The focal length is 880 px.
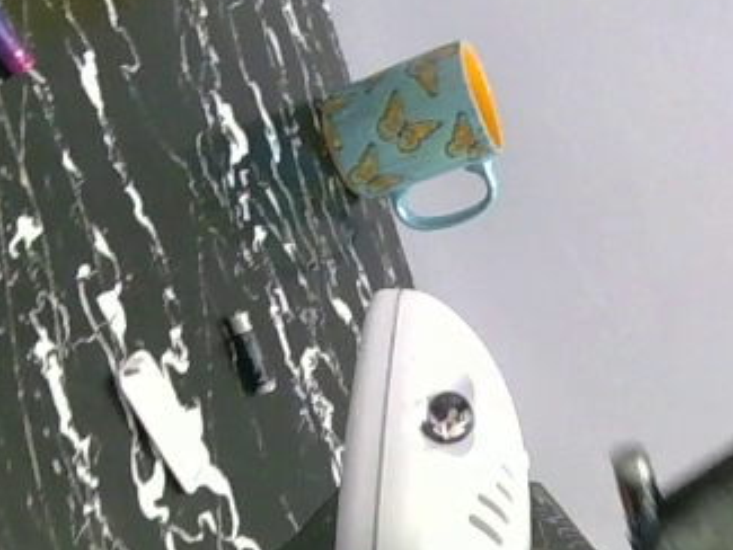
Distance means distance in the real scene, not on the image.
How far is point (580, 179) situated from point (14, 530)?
1.991 feet

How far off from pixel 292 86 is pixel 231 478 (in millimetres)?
324

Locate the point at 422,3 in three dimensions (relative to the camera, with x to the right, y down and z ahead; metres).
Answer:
(0.053, -0.242, 0.825)

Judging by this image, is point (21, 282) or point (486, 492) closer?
point (486, 492)

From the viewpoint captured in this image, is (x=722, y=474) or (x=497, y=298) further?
(x=497, y=298)

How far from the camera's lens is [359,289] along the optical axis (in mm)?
638

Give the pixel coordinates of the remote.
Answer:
[429, 494]

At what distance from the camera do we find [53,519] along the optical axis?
29.9 centimetres

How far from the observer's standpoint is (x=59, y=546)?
0.297m

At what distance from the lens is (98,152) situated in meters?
0.398

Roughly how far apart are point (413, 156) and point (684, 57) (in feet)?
0.900

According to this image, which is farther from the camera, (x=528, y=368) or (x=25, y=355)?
(x=528, y=368)

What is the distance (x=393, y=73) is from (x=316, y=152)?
80 mm

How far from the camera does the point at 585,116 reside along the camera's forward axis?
2.557ft

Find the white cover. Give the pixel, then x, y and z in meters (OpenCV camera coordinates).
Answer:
[170,420], at (-0.082, 0.062, 0.376)

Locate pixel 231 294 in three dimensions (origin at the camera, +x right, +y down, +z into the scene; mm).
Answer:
(-69, 11, 463)

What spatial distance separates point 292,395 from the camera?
0.490m

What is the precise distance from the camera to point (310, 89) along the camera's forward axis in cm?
67.3

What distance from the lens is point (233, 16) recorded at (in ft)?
1.917
